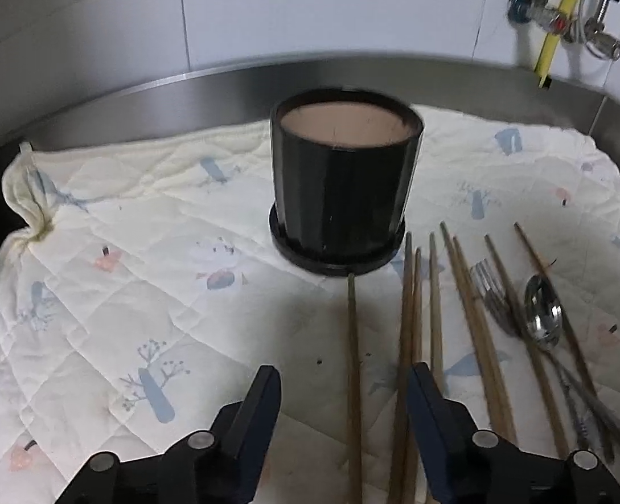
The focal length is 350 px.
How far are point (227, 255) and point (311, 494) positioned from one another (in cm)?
18.9

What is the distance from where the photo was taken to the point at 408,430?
18.2 cm

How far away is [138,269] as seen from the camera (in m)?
0.270

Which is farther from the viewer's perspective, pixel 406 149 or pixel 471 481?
pixel 406 149

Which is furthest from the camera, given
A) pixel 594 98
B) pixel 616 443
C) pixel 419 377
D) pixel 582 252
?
pixel 594 98

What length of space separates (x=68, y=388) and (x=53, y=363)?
3.0 cm

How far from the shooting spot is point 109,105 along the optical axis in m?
0.275

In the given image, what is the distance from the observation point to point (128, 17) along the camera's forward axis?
0.792 feet

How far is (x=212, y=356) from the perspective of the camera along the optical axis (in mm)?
219

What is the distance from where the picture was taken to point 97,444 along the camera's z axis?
17.1cm

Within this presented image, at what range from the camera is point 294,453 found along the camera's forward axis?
177 mm

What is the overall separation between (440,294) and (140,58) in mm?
349

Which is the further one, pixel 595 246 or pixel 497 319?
pixel 595 246

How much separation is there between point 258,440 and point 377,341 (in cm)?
15.5

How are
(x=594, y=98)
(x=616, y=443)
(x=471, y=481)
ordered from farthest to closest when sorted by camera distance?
(x=594, y=98)
(x=616, y=443)
(x=471, y=481)

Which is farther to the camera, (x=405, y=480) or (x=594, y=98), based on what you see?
(x=594, y=98)

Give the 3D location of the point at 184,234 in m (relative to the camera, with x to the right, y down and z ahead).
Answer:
(-0.111, -0.016, 0.295)

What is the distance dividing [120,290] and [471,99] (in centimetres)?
43.4

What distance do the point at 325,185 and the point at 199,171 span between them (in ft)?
0.605

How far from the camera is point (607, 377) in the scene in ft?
0.624

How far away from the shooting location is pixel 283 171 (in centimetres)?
22.5

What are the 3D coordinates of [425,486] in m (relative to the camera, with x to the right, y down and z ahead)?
(0.064, 0.132, 0.159)

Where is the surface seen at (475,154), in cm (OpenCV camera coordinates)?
(19.6, -12.2, 38.0)
